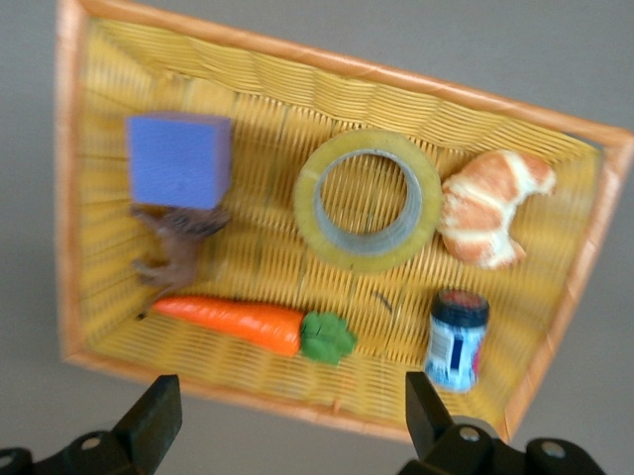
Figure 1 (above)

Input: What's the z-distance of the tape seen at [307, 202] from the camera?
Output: The depth of the tape seen at [307, 202] is 0.29 m.
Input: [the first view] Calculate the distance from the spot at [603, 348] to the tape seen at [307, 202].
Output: In the real scene, the spot at [603, 348] and the tape seen at [307, 202] are separated by 0.32 m, point to point.
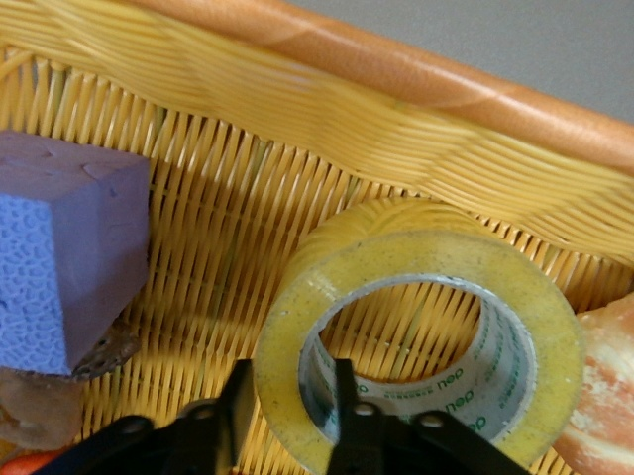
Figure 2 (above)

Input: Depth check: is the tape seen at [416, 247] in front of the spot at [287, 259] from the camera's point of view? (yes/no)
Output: Yes
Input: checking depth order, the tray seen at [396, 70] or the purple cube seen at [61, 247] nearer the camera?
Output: Comparing the tray seen at [396, 70] and the purple cube seen at [61, 247], the smaller distance from the camera belongs to the tray.
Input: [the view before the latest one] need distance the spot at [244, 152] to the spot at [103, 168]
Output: The spot at [103, 168] lies at a distance from the spot at [244, 152] of about 0.11 m.
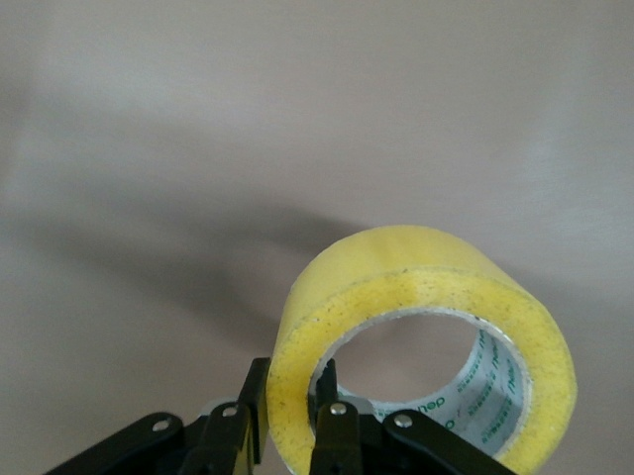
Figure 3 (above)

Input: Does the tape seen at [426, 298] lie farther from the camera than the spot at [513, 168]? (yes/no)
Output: No
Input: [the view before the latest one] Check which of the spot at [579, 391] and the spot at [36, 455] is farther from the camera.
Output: Looking at the spot at [579, 391] and the spot at [36, 455], the one further back is the spot at [36, 455].
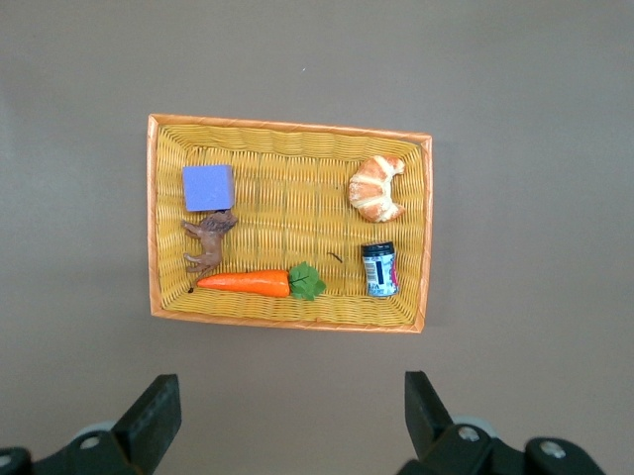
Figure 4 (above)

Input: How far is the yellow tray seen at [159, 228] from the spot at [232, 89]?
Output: Between the yellow tray seen at [159, 228] and the spot at [232, 89], the distance is 0.23 m.
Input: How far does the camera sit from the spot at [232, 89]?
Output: Measured from the camera, the spot at [232, 89] is 0.58 m away.
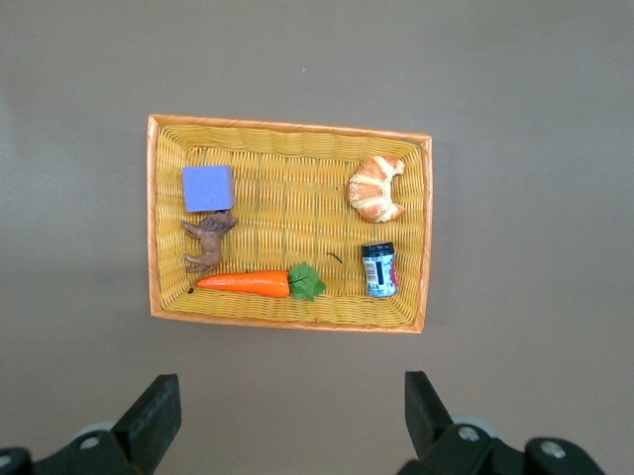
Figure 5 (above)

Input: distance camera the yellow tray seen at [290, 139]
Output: Seen from the camera, the yellow tray seen at [290, 139] lies at a depth of 0.53 m.
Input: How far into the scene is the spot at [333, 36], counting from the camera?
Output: The estimated depth of the spot at [333, 36] from the camera is 0.57 m.
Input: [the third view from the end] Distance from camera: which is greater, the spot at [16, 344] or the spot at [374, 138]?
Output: Comparing the spot at [374, 138] and the spot at [16, 344], the more distant object is the spot at [16, 344].
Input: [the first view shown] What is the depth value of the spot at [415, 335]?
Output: The camera is separated from the spot at [415, 335] by 0.37 m.
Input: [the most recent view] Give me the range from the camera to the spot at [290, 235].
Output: In camera coordinates, the spot at [290, 235] has a depth of 0.59 m.
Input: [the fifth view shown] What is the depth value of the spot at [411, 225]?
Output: The spot at [411, 225] has a depth from the camera of 0.56 m.
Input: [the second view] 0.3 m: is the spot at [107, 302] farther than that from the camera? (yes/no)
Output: No
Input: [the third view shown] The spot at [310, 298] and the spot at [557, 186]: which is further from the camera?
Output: Comparing the spot at [557, 186] and the spot at [310, 298], the more distant object is the spot at [557, 186].
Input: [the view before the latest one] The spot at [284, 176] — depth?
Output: In camera coordinates, the spot at [284, 176] has a depth of 0.58 m.
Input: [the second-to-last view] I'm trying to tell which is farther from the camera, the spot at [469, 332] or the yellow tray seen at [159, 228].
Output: Between the yellow tray seen at [159, 228] and the spot at [469, 332], the one that lies farther from the camera is the spot at [469, 332].
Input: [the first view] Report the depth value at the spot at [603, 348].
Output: The camera is separated from the spot at [603, 348] by 0.37 m.
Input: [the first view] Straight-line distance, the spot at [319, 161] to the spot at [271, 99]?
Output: The direct distance between the spot at [319, 161] and the spot at [271, 99] works out to 0.08 m.
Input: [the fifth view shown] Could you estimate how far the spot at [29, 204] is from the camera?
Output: The distance from the camera to the spot at [29, 204] is 0.58 m.
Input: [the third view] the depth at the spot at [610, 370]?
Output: The camera's distance to the spot at [610, 370] comes out to 0.27 m.
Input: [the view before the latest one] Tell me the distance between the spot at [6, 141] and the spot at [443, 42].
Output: The distance of the spot at [6, 141] from the spot at [443, 42] is about 0.68 m.
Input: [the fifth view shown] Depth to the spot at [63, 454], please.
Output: Measured from the camera, the spot at [63, 454] is 0.10 m away.
